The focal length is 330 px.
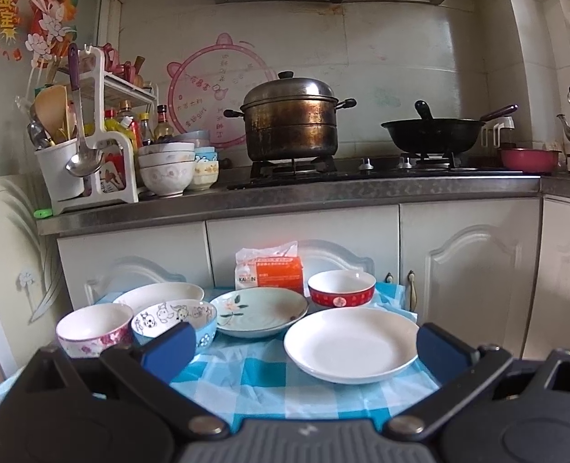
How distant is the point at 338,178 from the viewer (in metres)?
0.688

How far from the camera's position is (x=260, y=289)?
62.8cm

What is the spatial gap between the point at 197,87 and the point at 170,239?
0.713 meters

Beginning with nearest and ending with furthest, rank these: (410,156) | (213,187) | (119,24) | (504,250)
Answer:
(504,250) → (213,187) → (410,156) → (119,24)

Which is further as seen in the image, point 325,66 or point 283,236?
point 325,66

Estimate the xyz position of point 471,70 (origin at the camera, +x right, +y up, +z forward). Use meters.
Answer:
(0.756, 0.679, 1.133)

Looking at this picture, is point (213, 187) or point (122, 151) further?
point (213, 187)

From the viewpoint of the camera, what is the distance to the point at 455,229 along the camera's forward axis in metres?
0.714

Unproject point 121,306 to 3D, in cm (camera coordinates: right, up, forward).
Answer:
(-26.9, -11.8, 49.9)

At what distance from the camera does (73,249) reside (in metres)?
0.716

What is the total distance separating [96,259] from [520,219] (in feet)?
3.442

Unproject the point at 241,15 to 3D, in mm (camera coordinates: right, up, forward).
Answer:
(-180, 829, 1106)

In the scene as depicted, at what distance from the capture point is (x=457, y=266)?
0.733 metres

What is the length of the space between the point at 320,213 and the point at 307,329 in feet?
0.961

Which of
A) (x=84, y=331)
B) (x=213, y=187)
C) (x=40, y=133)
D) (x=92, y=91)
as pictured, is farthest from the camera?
(x=213, y=187)

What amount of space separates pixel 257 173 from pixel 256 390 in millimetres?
686

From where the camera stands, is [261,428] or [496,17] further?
[496,17]

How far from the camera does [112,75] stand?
70.3 centimetres

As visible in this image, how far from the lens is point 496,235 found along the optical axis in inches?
28.24

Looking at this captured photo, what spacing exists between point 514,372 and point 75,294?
905mm

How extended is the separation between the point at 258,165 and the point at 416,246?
1.601ft

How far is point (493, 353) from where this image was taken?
7.5cm

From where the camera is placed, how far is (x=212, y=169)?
85.4cm
